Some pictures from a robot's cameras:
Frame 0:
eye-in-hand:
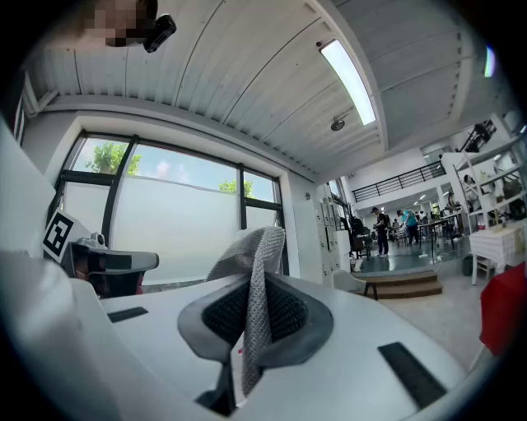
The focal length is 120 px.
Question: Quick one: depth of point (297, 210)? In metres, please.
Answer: 2.2m.

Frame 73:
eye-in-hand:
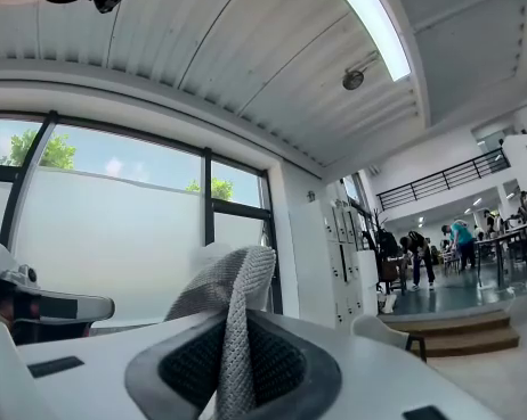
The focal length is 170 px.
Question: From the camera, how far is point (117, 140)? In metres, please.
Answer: 1.1m.

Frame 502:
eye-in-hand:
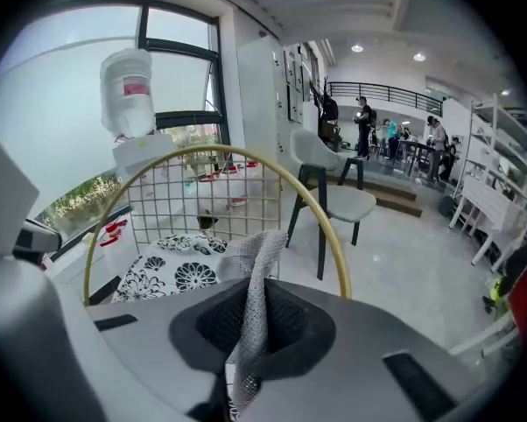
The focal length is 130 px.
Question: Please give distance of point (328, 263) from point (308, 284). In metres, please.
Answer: 0.3m.

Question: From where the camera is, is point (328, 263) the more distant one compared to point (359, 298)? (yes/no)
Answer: Yes.

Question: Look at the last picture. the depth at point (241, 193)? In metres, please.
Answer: 1.5m.

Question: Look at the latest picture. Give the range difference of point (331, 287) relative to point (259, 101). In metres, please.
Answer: -0.3m.

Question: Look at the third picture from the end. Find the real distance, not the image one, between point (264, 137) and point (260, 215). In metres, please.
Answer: 1.3m.

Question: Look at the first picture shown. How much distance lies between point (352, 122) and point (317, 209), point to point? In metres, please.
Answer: 1.5m.

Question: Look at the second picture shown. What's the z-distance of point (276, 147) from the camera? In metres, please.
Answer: 2.1m.

